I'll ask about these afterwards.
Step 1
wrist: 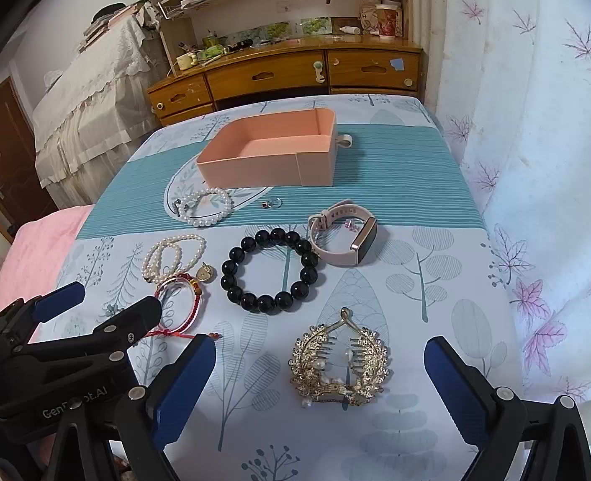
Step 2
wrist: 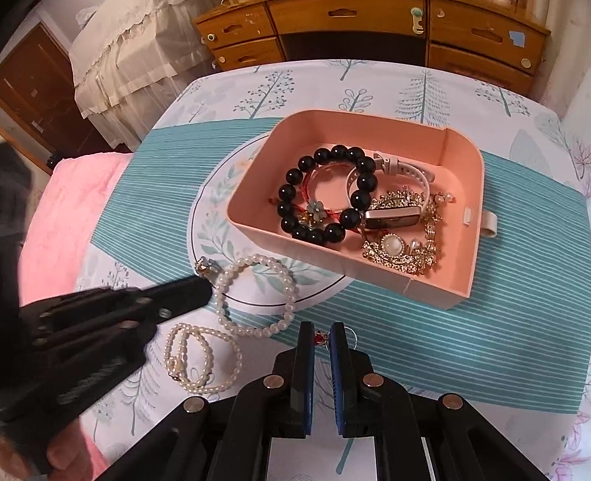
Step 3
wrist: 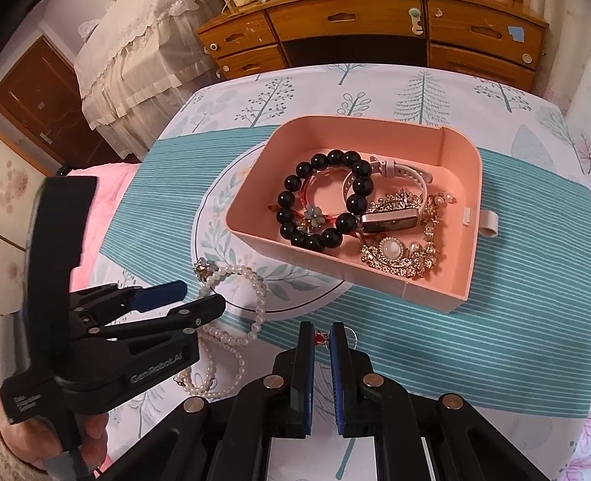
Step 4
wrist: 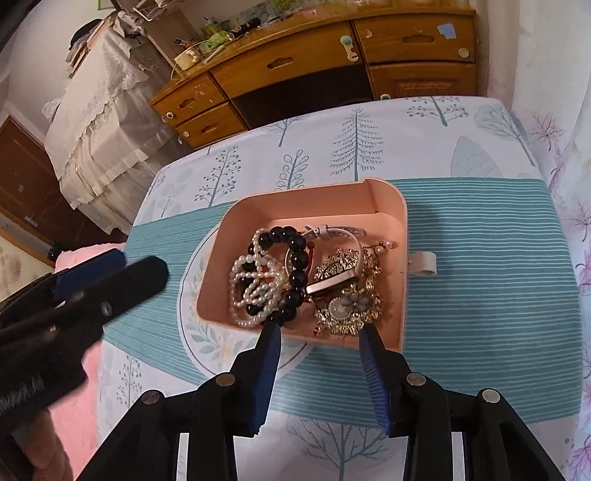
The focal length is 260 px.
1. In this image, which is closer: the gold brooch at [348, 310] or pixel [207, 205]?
The gold brooch at [348, 310] is nearer the lens.
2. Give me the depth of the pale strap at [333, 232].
Approximately 9in.
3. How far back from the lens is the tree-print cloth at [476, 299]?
Depth: 6in.
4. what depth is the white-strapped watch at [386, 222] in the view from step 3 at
It's about 7in away.
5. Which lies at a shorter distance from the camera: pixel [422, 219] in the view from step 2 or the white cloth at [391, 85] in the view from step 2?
Pixel [422, 219] in the view from step 2 is closer to the camera.
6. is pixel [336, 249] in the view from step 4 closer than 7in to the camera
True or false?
False
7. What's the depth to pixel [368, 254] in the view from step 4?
Maybe 9in.
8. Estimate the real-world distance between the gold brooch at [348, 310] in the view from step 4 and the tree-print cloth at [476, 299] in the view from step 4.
Just about 4in.
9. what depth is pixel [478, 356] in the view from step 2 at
Its depth is about 5in.
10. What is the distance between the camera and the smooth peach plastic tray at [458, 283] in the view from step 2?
Approximately 6in.
